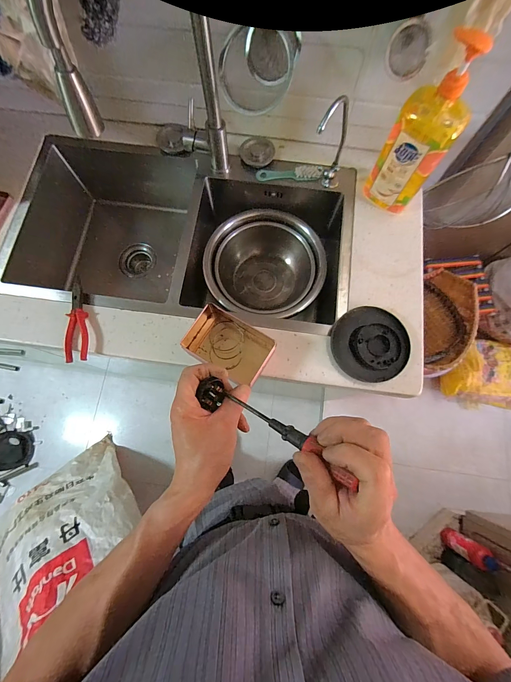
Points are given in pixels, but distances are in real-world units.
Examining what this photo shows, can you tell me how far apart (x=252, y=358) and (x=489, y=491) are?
1.32 m

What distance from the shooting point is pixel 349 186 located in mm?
692

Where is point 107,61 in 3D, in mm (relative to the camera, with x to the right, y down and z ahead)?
(-303, -573, 599)

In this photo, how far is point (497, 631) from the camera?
809 millimetres

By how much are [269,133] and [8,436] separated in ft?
5.12

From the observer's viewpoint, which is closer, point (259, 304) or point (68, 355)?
point (68, 355)

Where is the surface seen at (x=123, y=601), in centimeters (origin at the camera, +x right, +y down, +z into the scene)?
(-12.7, 24.9, 27.9)

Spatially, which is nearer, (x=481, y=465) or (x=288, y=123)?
(x=288, y=123)

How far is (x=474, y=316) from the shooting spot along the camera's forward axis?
0.85m

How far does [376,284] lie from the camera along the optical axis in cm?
62.6

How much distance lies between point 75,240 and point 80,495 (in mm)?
848

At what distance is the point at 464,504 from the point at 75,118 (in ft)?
5.68

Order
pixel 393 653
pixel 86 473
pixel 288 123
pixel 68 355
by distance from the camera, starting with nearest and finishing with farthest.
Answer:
1. pixel 393 653
2. pixel 68 355
3. pixel 288 123
4. pixel 86 473

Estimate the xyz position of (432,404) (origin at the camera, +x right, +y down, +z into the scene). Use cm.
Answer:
(77.3, 27.5, 127.6)

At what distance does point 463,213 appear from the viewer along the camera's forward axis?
2.286 feet

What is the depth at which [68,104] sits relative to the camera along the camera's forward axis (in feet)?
1.51

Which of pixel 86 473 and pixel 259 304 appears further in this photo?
pixel 86 473

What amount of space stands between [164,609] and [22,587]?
3.216 ft

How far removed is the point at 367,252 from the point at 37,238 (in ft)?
2.62

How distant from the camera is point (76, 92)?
1.481ft

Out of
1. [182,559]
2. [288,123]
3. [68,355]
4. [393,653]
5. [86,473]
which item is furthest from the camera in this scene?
[86,473]

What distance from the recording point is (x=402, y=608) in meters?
0.28

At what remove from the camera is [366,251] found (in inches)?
25.39
